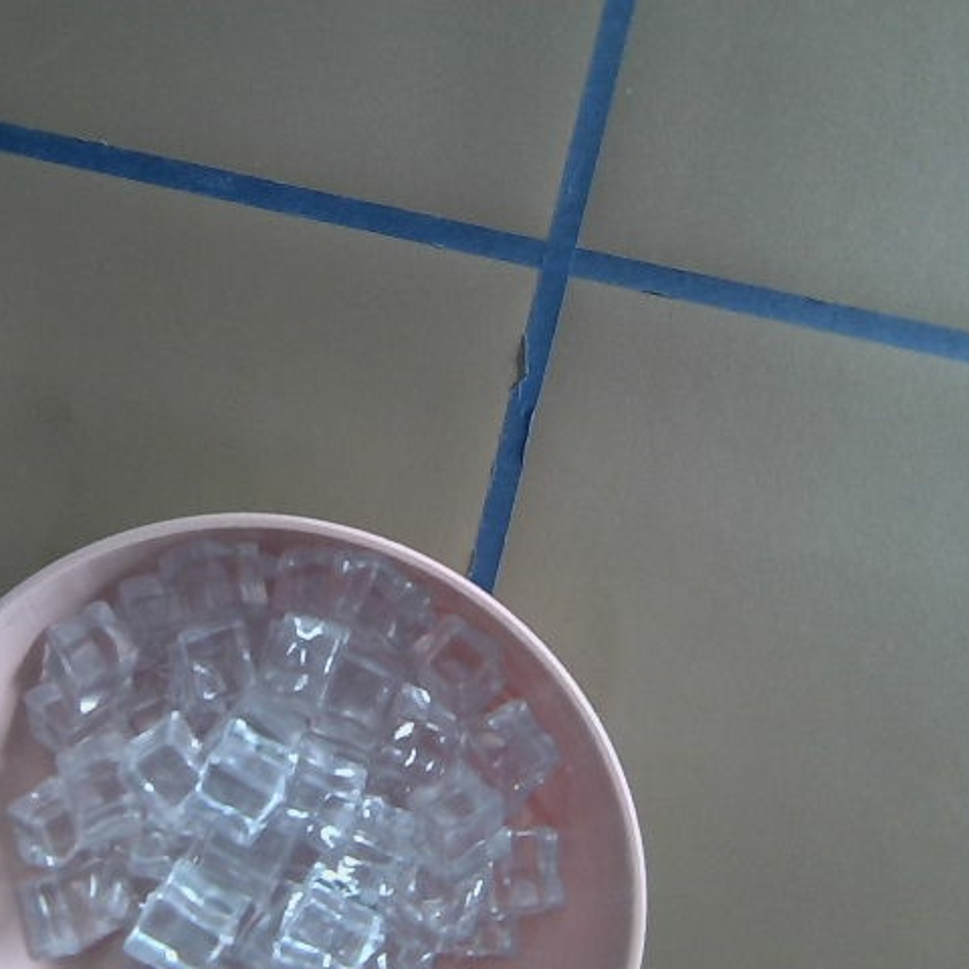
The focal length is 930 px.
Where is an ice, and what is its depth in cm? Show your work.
Position in the image: (459, 661)
Edge pixels: (427, 631), (493, 697)
Size in the image = √((493 - 427)² + (697 - 631)²) = 93 px
Real size ≈ 2.9 cm
Depth = focal length × real size / size in the image = 930 × 2.9 / 93 = 29.0 cm
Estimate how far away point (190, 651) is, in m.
0.28
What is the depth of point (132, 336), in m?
0.33
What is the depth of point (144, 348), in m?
0.33
